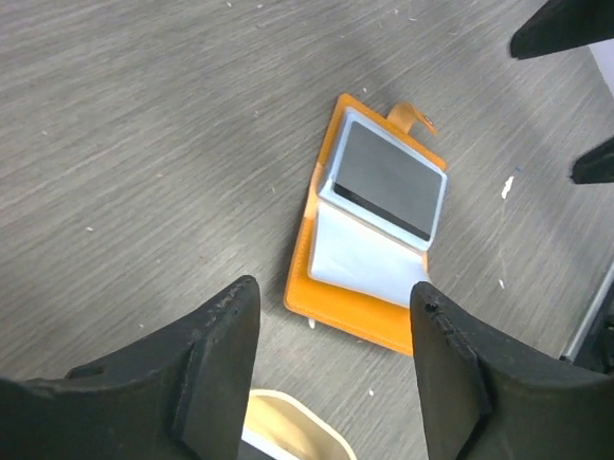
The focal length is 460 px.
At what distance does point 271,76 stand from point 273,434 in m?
0.211

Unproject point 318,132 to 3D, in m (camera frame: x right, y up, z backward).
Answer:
(0.008, 0.065, -0.305)

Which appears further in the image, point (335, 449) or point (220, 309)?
point (335, 449)

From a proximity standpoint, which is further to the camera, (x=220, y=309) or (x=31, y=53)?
(x=31, y=53)

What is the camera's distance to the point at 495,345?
8.4 cm

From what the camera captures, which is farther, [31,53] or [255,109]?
[255,109]

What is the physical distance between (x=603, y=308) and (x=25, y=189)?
0.491 meters

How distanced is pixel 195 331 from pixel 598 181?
17.2 cm

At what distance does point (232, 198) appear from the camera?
0.266 metres

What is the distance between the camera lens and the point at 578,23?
0.216 m

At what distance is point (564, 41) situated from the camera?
0.732ft

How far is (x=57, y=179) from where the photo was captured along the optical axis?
0.223m

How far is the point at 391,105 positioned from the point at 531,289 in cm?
20.6

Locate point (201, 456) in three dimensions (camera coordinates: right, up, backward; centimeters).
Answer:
(-1.9, -4.2, -8.6)

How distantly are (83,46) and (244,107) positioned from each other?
8.8 centimetres

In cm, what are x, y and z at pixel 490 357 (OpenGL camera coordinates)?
(3.2, -2.2, -7.6)

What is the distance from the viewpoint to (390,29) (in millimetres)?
358

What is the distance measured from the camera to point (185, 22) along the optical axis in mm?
271

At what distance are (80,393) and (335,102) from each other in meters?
0.292

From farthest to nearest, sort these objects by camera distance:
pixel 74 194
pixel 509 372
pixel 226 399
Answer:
pixel 74 194 → pixel 226 399 → pixel 509 372

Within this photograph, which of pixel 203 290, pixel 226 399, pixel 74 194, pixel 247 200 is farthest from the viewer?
pixel 247 200

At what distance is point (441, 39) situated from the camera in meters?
0.389

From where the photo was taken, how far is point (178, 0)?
270mm
